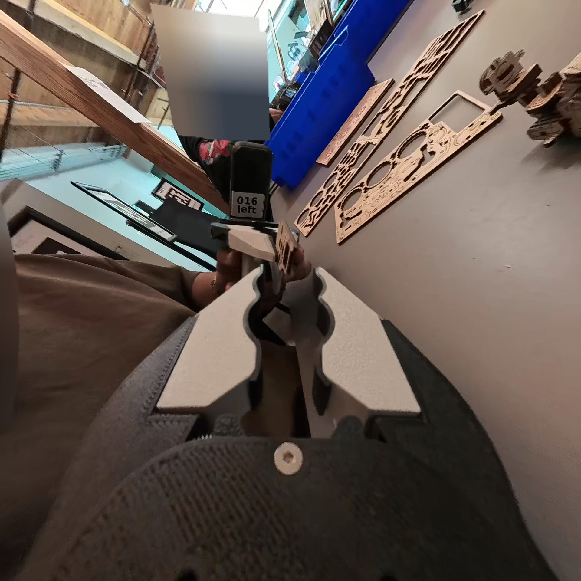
* **the spot at pixel (418, 260) distance from viewpoint (centimeters):** 18.1
* **more remote of the spot at pixel (142, 42) and the spot at pixel (113, 49):** spot at pixel (142, 42)
* **the spot at pixel (482, 22) depth (centimeters):** 27.8
* **which farther the spot at pixel (280, 436) vs the spot at pixel (68, 31):** spot at pixel (68, 31)
